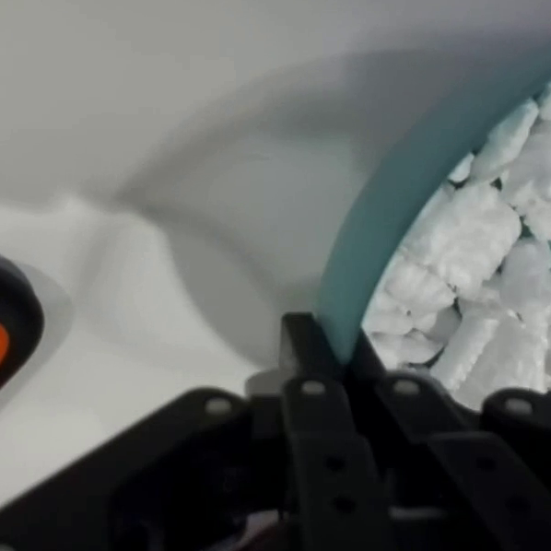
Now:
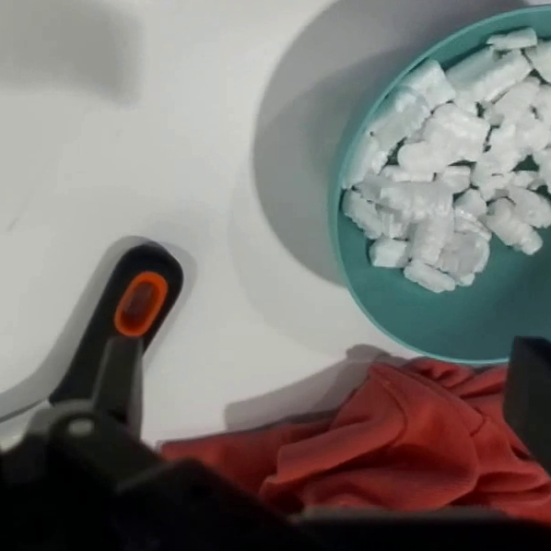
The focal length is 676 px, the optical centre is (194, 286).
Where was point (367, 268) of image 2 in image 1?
hidden
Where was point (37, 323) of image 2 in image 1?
out of view
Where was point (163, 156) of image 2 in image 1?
[47, 121]
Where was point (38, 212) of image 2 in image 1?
out of view
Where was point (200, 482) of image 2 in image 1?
on the gripper
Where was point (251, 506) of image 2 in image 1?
on the gripper
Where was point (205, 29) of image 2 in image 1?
out of view
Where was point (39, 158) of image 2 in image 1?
out of view
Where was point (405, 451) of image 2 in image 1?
out of view
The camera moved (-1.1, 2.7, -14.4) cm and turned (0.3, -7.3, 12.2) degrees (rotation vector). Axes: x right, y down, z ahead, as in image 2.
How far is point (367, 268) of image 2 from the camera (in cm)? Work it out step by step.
In image 1: hidden, so can't triangulate
Depth ≈ 37.9 cm
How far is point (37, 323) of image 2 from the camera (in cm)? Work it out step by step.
In image 1: out of view, so can't triangulate
Depth ≈ 37.8 cm
